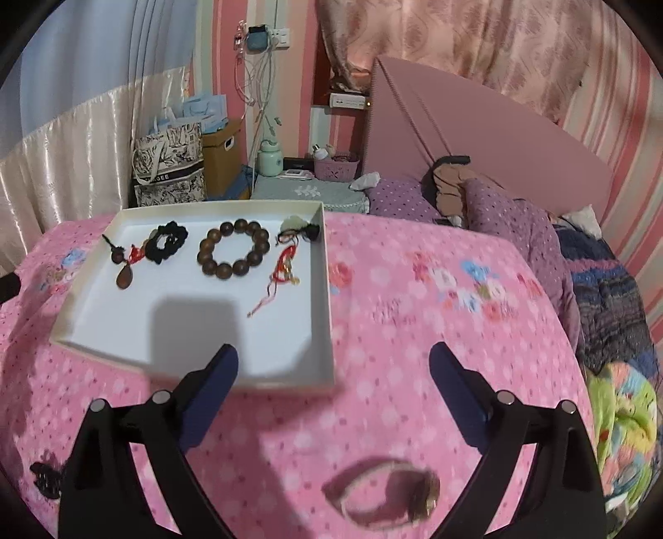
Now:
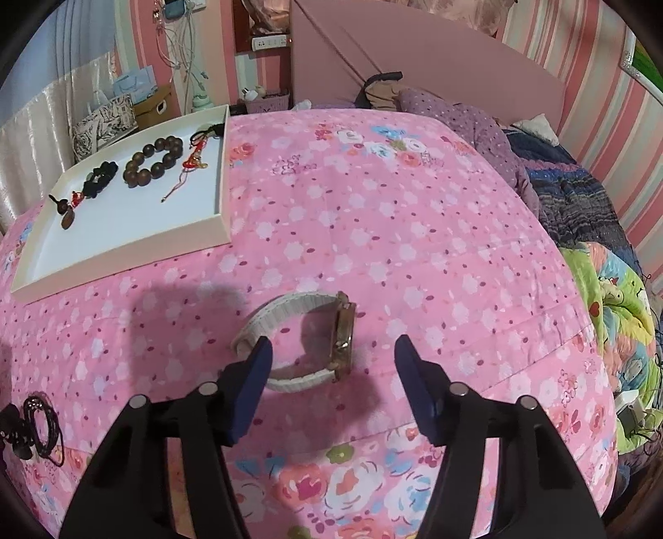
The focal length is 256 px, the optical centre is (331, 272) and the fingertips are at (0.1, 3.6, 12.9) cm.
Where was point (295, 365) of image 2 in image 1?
[377, 509]
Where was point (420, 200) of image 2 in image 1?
[496, 367]
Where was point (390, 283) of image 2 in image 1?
[460, 450]
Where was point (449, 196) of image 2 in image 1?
[518, 357]
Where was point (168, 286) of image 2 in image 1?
[262, 426]
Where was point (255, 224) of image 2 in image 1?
[355, 382]
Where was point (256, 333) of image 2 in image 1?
[354, 489]
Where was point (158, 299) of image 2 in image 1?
[250, 436]
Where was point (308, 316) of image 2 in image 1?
[394, 473]
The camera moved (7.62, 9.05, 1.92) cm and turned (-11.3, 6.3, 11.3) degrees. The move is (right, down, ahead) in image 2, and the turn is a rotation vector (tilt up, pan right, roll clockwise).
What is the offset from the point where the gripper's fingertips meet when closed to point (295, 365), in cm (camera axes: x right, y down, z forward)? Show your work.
In image 1: (377, 509)
Lens distortion: too large to triangulate
Estimated depth ≈ 15.4 cm
Right of the camera ≈ -2.3 cm
Down from the camera ≈ 5.9 cm
From the fingertips = (right, down, depth) - fingertips = (-2.3, 5.9, 15.4) - (0.1, 3.6, 12.9) = (-2.4, 2.3, 2.5) cm
If I closed now, would that point be between the fingertips? no
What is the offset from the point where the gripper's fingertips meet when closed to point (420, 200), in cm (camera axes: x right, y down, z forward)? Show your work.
In image 1: (496, 367)
Lens distortion: too large to triangulate
Estimated depth ≈ 23.1 cm
Right of the camera ≈ 8.6 cm
Down from the camera ≈ -7.0 cm
From the fingertips = (right, down, depth) - fingertips = (8.6, -7.0, 23.1) - (0.1, 3.6, 12.9) = (8.5, -10.6, 10.2) cm
If I closed now, would that point be between the fingertips? no
